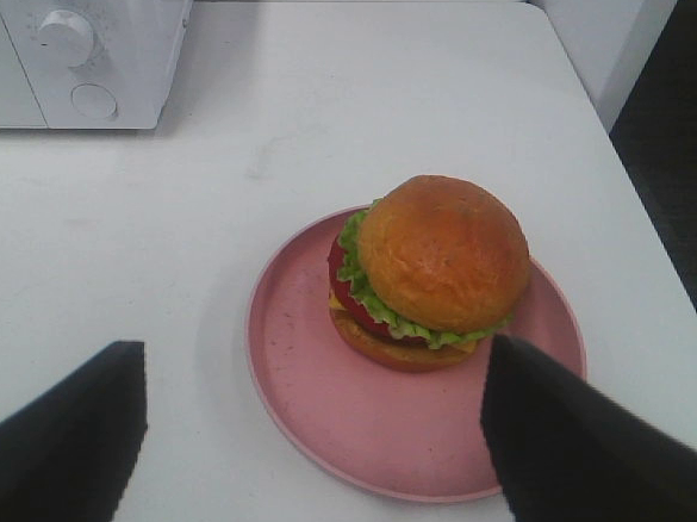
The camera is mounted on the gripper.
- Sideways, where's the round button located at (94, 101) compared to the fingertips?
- 174 millimeters to the left to line up with the round button located at (94, 101).
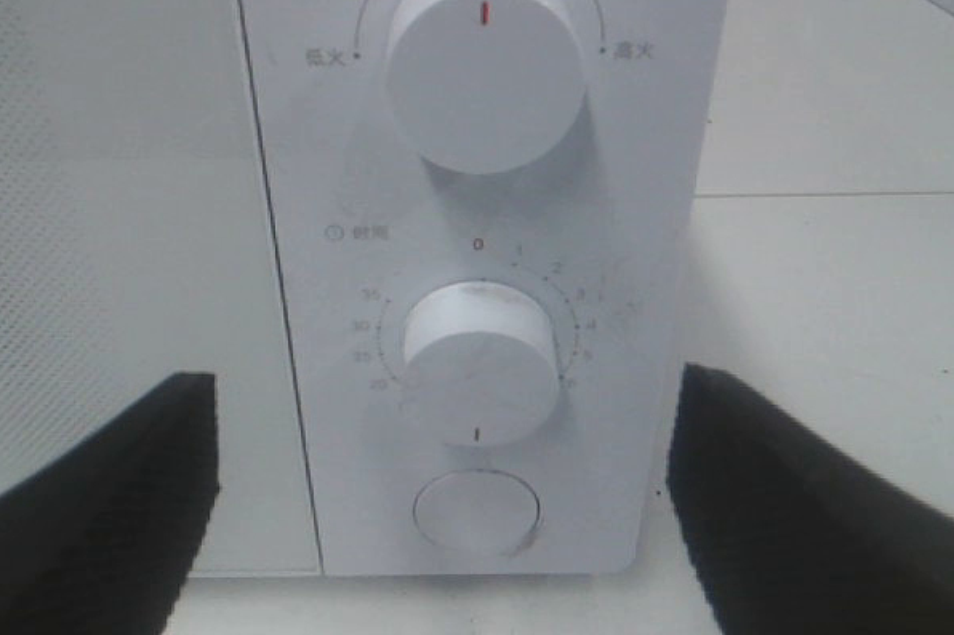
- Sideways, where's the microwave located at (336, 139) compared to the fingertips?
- 22 millimeters to the left to line up with the microwave located at (336, 139).
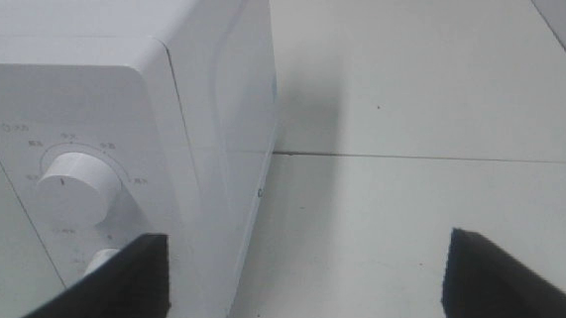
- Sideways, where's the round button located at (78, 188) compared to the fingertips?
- 110 millimeters to the left to line up with the round button located at (78, 188).
